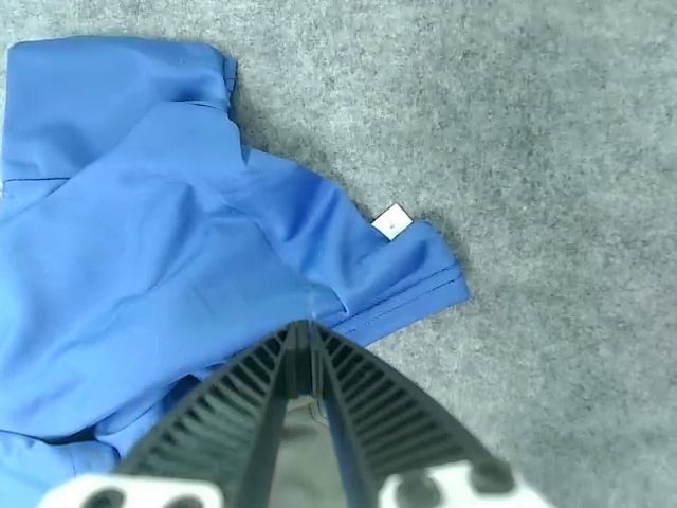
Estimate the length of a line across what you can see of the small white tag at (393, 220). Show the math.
Physical size ≈ 1.6 cm
Edges: (382, 233), (404, 210)
Size in the image = √((404 - 382)² + (233 - 210)²) = 32 px
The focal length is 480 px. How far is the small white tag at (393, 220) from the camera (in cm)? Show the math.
Distance = focal length × physical size / size in the image = 480 × 1.6 / 32 = 24.0 cm
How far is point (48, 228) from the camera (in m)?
0.21
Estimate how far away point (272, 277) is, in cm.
21.8
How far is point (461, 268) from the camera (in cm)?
24.1
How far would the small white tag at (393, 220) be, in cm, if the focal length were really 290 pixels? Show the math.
Distance = focal length × physical size / size in the image = 290 × 1.6 / 32 = 14.5 cm
